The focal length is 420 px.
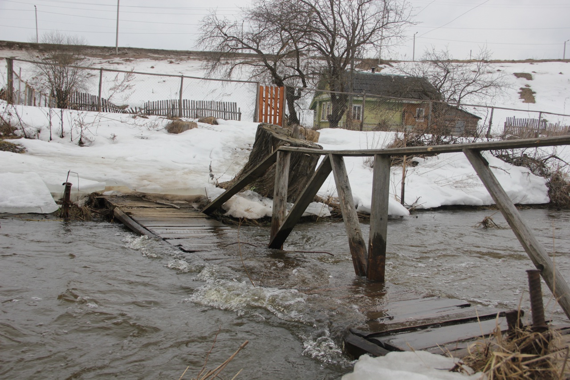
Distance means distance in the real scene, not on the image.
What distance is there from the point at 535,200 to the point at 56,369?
11.7 metres

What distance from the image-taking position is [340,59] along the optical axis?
23.3 m

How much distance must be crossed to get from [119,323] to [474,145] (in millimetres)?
2386

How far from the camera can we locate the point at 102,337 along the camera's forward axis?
2475 millimetres

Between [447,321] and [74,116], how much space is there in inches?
495

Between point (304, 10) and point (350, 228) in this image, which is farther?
point (304, 10)

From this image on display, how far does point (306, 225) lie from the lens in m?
6.91

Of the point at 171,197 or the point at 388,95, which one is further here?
the point at 388,95

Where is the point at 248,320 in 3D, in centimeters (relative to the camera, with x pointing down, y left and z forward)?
(86, 24, 279)

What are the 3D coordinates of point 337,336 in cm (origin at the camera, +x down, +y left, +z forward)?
(84, -30, 243)

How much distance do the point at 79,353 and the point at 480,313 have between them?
2.39m

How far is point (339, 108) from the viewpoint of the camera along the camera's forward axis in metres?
20.9

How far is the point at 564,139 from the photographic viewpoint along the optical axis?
1909 mm

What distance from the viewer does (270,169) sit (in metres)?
6.89

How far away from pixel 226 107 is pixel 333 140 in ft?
26.8

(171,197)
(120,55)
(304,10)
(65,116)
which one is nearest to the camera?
(171,197)

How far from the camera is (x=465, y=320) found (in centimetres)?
257

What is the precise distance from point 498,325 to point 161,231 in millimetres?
4263

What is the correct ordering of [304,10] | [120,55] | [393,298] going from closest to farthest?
[393,298] → [304,10] → [120,55]

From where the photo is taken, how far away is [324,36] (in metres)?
22.7

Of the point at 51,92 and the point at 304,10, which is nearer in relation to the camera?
the point at 51,92

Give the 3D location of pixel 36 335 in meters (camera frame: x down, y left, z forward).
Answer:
(0.84, 1.44, 2.44)

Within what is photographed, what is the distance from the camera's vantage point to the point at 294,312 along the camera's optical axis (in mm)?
2828
